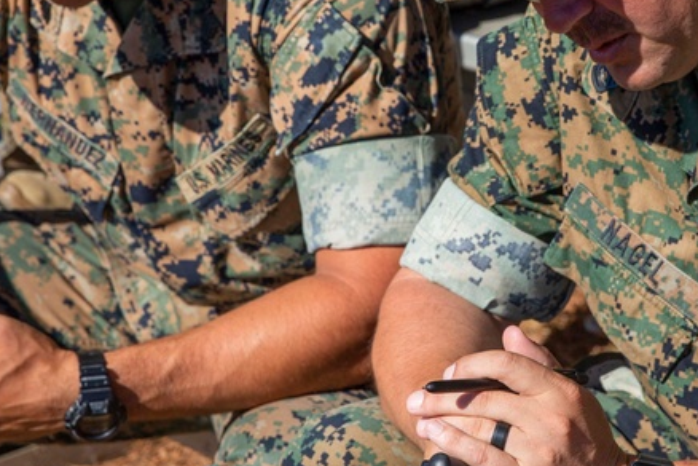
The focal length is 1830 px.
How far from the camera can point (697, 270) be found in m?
2.14

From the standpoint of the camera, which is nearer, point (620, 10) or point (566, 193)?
point (620, 10)

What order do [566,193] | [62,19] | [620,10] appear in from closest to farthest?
1. [620,10]
2. [566,193]
3. [62,19]

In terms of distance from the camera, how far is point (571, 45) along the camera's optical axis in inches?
86.4

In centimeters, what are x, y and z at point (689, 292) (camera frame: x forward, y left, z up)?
(215, -40, -7)

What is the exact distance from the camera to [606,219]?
220 cm

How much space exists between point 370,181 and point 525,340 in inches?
20.4

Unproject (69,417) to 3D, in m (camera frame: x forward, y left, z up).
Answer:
(2.54, 0.38, -0.25)

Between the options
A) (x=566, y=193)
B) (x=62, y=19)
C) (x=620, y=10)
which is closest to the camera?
(x=620, y=10)

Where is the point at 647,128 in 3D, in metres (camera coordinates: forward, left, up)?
(2.14, -0.35, 0.12)

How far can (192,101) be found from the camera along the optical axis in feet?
8.94

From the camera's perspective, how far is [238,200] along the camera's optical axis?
2721mm

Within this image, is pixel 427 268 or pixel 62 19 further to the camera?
pixel 62 19

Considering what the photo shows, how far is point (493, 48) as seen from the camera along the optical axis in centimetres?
230

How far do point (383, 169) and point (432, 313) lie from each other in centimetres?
27

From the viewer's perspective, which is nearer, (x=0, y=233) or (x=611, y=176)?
(x=611, y=176)

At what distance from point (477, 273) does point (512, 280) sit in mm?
48

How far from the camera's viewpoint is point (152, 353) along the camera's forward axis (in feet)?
8.38

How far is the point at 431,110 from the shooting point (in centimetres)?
253

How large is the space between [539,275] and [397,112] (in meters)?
0.32

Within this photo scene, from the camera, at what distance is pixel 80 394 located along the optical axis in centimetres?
253

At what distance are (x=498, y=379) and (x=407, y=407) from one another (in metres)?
0.19

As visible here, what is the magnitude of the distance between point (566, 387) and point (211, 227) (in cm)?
101
